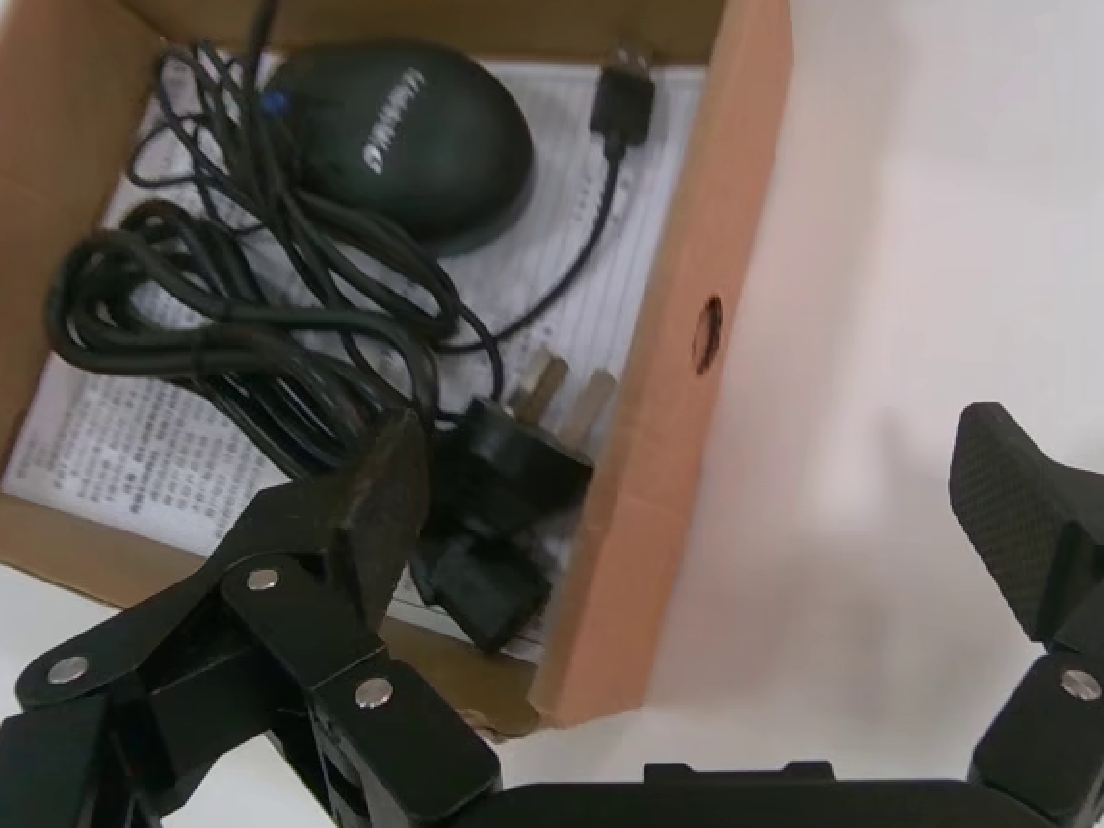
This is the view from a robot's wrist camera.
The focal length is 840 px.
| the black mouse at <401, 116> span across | 5.1cm |
